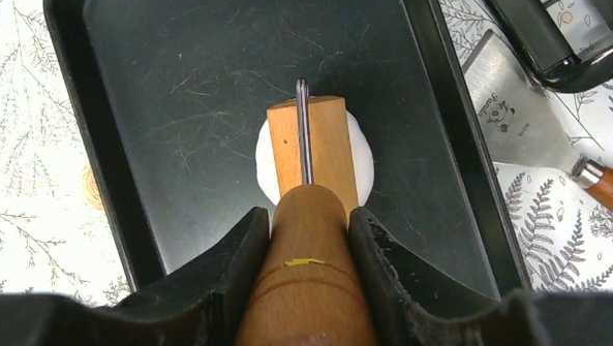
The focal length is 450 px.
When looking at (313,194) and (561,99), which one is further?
(561,99)

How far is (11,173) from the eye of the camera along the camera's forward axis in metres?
0.31

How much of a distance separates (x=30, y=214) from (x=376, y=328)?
1.016 ft

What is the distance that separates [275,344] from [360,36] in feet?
0.85

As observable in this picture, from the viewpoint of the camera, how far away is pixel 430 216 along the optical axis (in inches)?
11.97

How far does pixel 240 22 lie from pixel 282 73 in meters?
0.05

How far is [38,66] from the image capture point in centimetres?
30.9

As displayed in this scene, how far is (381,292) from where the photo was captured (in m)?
0.08

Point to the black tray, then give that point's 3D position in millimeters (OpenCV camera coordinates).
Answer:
[179,32], at (-87, -97, 305)

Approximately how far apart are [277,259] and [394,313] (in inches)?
1.62

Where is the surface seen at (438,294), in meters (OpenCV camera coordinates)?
(0.023, 0.021, 0.076)

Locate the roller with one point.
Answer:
[311, 151]

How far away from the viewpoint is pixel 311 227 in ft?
0.40

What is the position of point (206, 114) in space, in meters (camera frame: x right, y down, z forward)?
(-0.069, -0.041, 0.306)

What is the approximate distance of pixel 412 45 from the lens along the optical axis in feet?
0.98

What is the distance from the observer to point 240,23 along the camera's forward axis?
0.30m

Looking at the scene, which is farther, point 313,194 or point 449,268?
point 449,268

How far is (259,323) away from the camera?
8.1 cm
